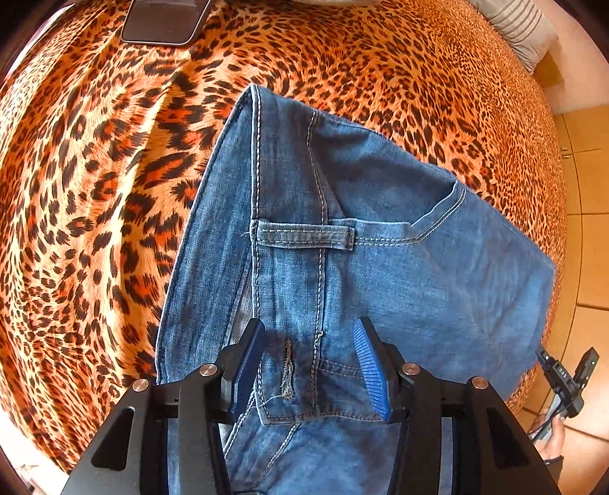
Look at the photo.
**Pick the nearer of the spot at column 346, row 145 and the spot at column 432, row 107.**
the spot at column 346, row 145

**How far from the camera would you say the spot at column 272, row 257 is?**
12.1 centimetres

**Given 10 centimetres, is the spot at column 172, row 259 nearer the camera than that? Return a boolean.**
false

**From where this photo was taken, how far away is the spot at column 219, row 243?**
11.9 centimetres

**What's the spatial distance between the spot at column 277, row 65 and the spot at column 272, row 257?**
17.1 centimetres

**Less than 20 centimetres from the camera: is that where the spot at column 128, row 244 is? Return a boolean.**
true

